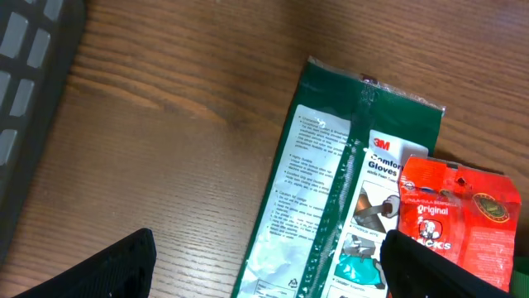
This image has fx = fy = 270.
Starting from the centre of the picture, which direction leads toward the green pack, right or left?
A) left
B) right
B) right
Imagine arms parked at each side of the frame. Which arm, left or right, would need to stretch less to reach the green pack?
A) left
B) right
B) right
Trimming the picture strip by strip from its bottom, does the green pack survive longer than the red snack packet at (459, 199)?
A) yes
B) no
A) yes
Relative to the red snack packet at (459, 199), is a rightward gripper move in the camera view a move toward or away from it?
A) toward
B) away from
A) toward
